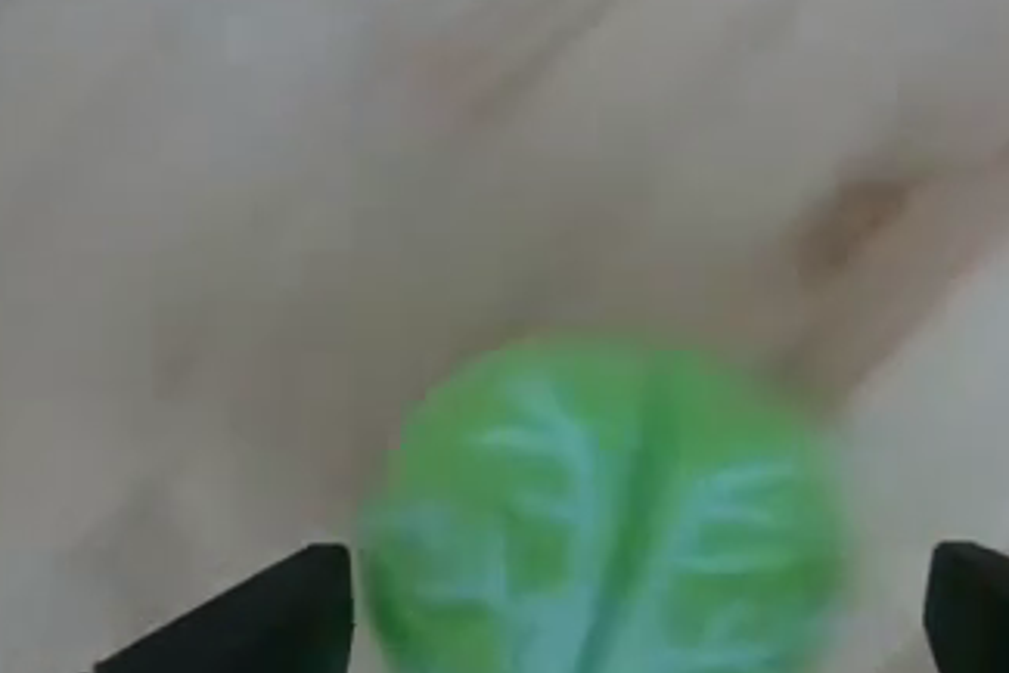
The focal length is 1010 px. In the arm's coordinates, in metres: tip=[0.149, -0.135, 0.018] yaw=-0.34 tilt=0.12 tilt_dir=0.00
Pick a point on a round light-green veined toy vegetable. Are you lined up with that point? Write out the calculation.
Round light-green veined toy vegetable: pixel (600, 519)
Going straight down, the gripper lands at: (649, 596)
Error right in the image ≈ -0.007 m
Error up in the image ≈ 0.013 m
Image right, in the arm's axes = (cos(yaw), sin(yaw)) = (cos(-0.34), sin(-0.34)) = (0.943, -0.333)
Image up, in the arm's axes = (-sin(yaw), cos(yaw)) = (0.333, 0.943)
Move = error right × image right + error up × image up = -0.007 × (0.943, -0.333) + 0.013 × (0.333, 0.943) = (-0.002, 0.015) m
New position = tip + move = (0.149, -0.135) + (-0.002, 0.015) = (0.147, -0.120) m
Distance to move = √((-0.002)² + 0.015²) = 0.015 m
Lined up (within 0.02 m)? 0.015 < 0.02, so yes
